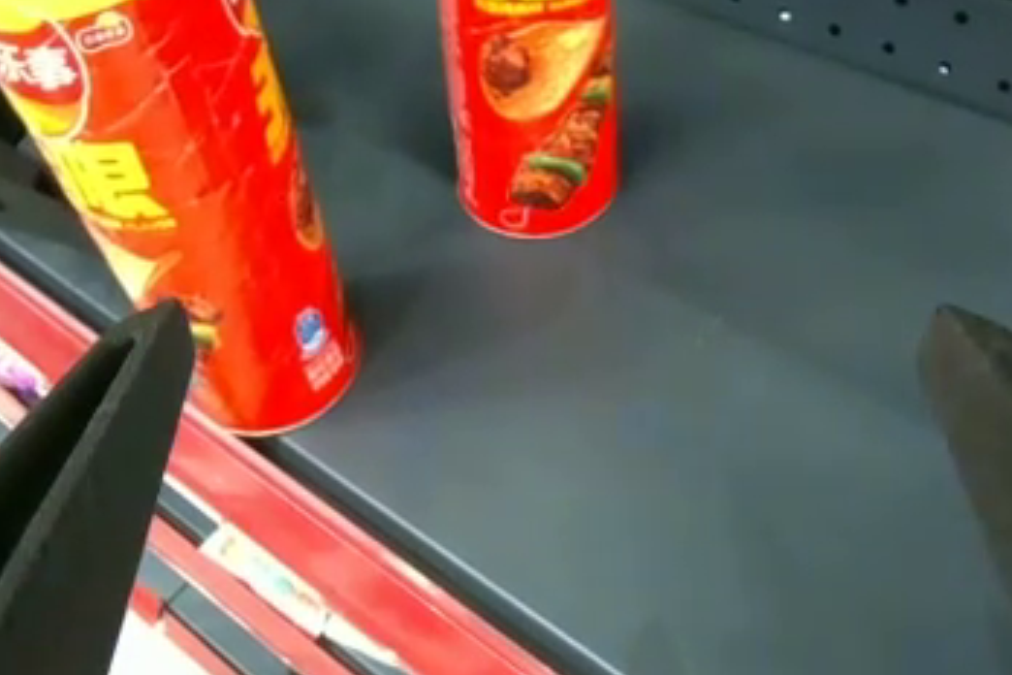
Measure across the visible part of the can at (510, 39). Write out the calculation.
Real size: about 5.6 cm
Endpoints: (442, 43), (613, 33)
Size in the image = sqrt((613 - 442)^2 + (43 - 33)^2) = 171 px
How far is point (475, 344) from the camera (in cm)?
35.0
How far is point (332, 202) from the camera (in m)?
0.402
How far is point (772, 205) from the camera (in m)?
0.381
